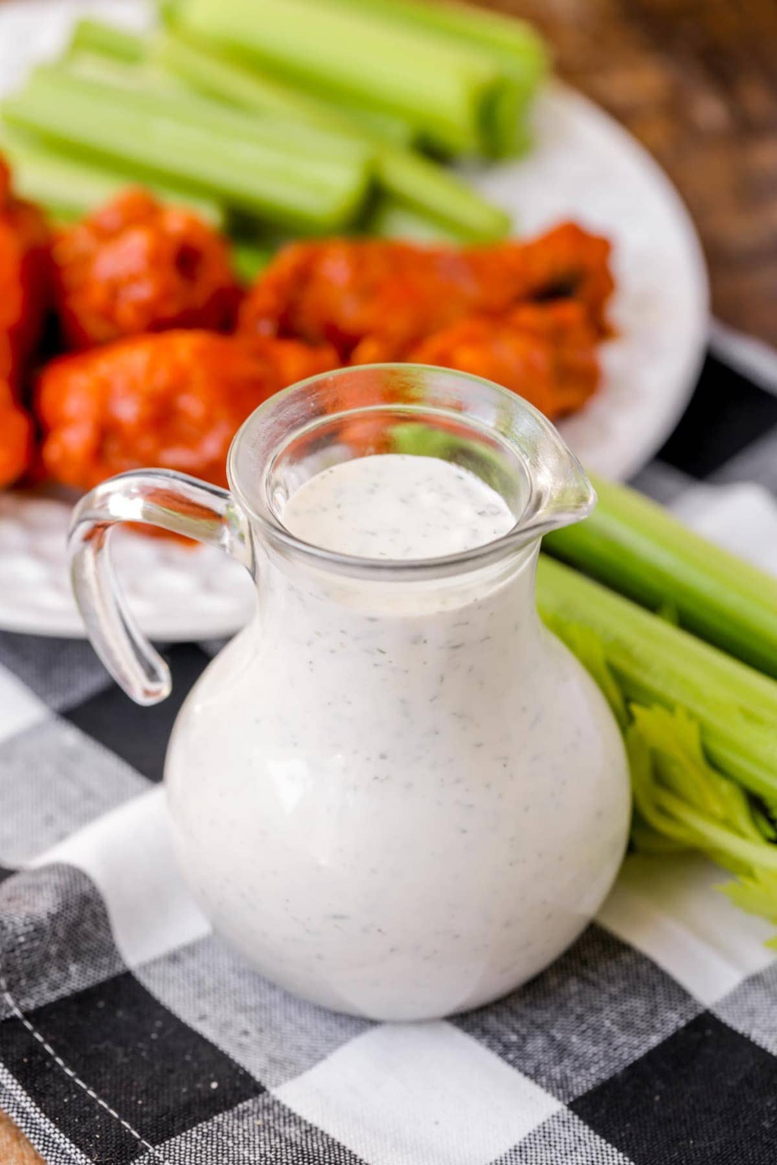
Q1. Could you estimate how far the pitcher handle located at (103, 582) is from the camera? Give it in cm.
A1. 35.5 centimeters

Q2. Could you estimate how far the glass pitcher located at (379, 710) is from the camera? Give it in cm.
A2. 32.9 centimeters

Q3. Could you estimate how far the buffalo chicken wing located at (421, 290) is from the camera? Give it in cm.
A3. 52.8 centimeters

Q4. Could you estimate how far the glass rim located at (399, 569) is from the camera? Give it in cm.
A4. 30.5 centimeters

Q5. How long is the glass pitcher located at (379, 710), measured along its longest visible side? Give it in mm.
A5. 104 millimeters

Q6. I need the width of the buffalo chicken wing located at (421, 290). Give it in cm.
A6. 2.8 centimeters

